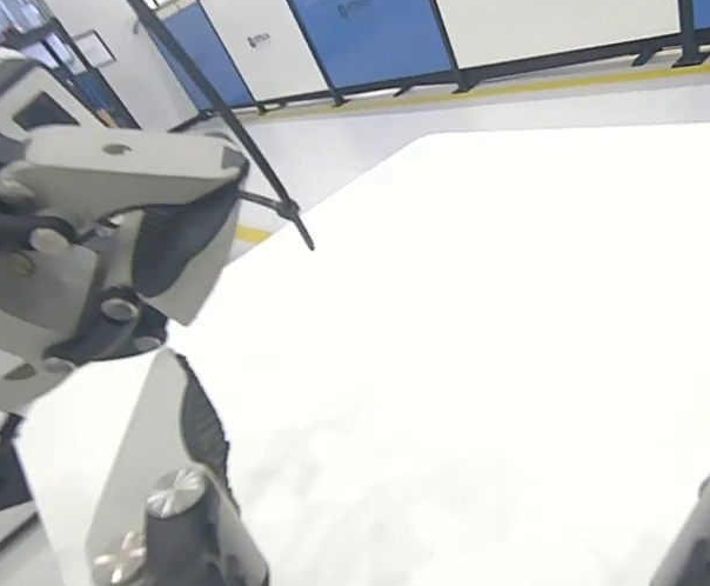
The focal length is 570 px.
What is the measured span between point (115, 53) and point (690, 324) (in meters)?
4.980

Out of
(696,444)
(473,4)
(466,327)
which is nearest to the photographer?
(696,444)

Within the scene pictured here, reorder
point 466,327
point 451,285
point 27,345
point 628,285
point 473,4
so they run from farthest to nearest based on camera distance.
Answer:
point 473,4 → point 451,285 → point 466,327 → point 628,285 → point 27,345

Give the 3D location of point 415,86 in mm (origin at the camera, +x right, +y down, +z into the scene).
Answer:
(442, -1287, 3370)

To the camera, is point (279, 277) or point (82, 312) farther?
point (279, 277)

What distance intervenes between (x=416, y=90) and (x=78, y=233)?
11.341ft

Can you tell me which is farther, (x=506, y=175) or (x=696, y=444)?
(x=506, y=175)

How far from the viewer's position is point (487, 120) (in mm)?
2453

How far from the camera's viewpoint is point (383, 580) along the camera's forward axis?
0.242m

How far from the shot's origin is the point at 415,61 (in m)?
3.233

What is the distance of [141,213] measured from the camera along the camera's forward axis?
0.169 metres

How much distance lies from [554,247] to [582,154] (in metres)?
0.151

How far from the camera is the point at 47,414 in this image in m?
0.563

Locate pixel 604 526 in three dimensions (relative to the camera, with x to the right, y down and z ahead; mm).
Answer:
(110, 101, 207)

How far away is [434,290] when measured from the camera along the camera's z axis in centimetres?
42.1

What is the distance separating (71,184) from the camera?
0.153 m

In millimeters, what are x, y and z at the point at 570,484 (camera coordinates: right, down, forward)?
(105, 90, 231)

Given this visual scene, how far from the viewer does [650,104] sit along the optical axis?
1876mm

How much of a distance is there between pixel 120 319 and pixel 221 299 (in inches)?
17.16

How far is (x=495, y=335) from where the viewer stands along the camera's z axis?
342 millimetres

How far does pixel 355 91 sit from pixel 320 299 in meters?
3.602

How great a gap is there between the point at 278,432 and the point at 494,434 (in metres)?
0.157

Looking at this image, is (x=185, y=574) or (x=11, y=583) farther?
(x=11, y=583)
